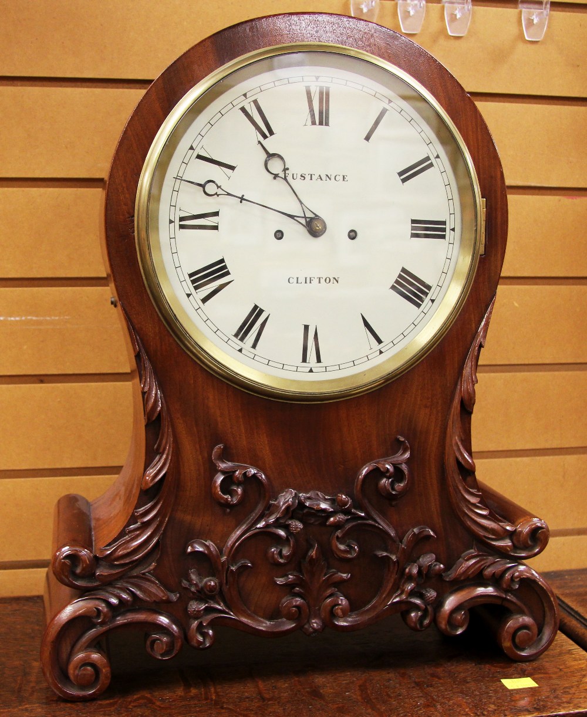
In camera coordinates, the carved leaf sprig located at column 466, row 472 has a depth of 0.852 m.
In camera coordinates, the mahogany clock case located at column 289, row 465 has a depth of 0.823 m.
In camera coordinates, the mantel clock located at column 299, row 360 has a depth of 0.820 m.
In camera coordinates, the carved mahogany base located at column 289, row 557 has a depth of 0.817 m.
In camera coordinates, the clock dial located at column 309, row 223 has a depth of 0.814 m.
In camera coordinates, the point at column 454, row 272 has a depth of 0.835 m.
